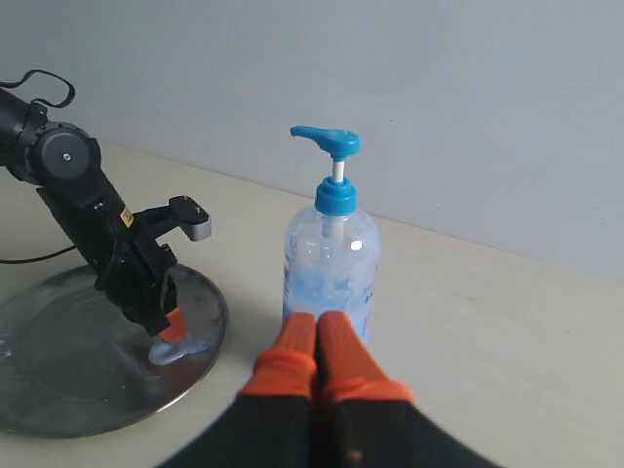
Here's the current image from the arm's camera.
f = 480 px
Identify whichever of the surface at (263, 402) and the surface at (127, 306) lies farther from the camera.
The surface at (127, 306)
What is the depth value of the surface at (143, 176) (cm)?
88.0 centimetres
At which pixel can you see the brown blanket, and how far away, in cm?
Not in this picture
Locate a grey wall with one point.
(439, 97)
Give me the range from the camera to the bottle at (330, 254). I need it in cm.
40.6 centimetres
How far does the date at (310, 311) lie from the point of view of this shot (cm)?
Date not visible
